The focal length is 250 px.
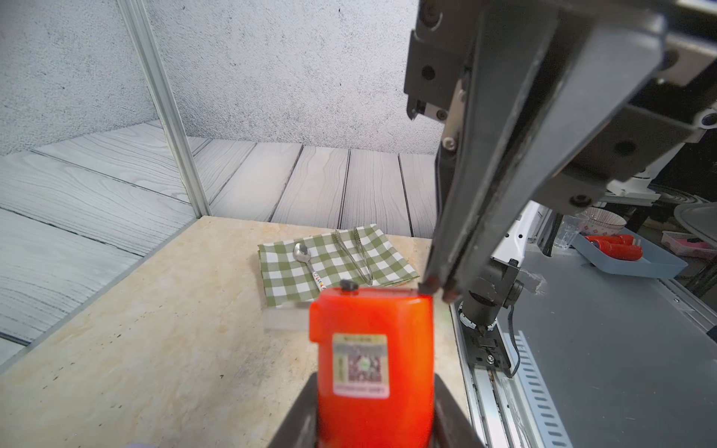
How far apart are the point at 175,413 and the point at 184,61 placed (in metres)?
0.69

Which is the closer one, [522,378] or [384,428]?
[384,428]

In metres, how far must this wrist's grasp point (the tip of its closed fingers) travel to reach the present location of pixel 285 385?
0.34

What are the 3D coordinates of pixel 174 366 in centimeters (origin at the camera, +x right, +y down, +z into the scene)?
(-29.7, 18.6, 38.3)

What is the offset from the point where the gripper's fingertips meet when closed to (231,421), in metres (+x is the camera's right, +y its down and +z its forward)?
(-0.181, 0.178, 0.237)

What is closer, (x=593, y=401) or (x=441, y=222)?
(x=441, y=222)

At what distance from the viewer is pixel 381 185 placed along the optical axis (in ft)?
2.31

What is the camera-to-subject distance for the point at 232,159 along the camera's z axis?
69.9 cm

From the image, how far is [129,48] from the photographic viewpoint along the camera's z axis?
0.54 metres

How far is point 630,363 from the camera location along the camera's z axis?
1.418ft

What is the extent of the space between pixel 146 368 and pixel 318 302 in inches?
18.72

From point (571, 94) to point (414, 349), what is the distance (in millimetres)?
75

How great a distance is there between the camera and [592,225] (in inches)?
27.05

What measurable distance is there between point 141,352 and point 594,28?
580mm

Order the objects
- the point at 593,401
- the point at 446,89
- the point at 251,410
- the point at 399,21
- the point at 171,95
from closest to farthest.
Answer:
1. the point at 446,89
2. the point at 251,410
3. the point at 593,401
4. the point at 399,21
5. the point at 171,95

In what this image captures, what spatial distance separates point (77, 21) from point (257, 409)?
71.1 cm

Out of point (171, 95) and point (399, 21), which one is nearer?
point (399, 21)

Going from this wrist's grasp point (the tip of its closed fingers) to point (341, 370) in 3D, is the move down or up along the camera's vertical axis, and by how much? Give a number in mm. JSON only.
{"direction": "up", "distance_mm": 17}

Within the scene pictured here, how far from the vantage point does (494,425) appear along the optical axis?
1.145 ft

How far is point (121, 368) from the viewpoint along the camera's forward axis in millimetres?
376

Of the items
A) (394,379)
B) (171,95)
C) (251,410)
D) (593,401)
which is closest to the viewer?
(394,379)

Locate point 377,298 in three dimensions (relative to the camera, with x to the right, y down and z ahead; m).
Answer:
(0.003, 0.015, 0.067)

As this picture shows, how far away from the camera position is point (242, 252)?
60.4 centimetres

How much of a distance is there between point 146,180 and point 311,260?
1.438 ft

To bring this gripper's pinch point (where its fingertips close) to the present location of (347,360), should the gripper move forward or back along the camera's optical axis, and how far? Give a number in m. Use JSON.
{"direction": "back", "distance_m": 0.028}

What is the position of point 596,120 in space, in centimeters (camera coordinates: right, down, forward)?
(5.9, -2.8, 6.5)

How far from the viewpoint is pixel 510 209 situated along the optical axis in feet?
0.22
